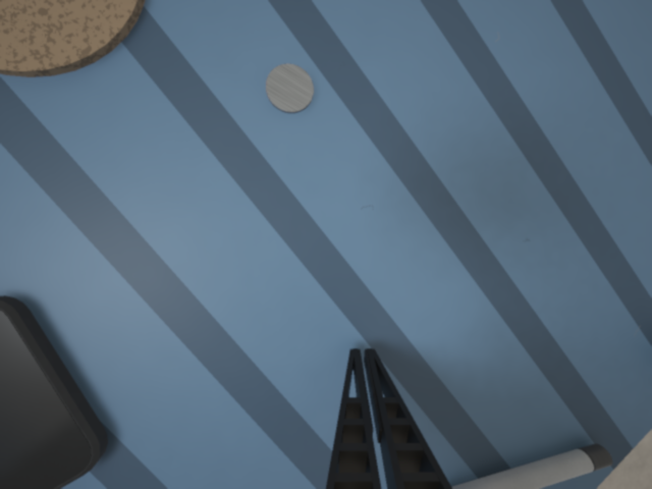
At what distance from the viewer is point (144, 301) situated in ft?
0.38

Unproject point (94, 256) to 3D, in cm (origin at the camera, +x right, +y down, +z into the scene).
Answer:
(-8.9, 0.4, 11.3)

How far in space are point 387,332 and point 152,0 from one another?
0.541ft

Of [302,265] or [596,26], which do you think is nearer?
[302,265]

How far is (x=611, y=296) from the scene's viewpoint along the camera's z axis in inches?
5.94

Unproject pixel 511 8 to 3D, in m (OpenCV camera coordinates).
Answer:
(0.087, -0.111, 0.139)

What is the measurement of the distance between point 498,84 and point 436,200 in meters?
0.06

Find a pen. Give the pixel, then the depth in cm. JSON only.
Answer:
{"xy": [546, 470], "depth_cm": 13.8}

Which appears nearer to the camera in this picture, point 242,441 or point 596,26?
point 242,441

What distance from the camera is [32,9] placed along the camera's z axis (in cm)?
10.5

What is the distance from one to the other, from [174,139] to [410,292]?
0.12m

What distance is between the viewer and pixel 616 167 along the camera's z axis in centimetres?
15.0

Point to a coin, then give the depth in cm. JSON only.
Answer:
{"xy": [289, 88], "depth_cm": 12.1}

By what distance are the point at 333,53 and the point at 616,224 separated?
0.535 ft

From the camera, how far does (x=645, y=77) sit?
0.15 metres

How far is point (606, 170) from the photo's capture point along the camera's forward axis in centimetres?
14.9

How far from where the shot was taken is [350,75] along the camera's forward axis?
12.7 centimetres

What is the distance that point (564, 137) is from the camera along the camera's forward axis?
0.14 meters
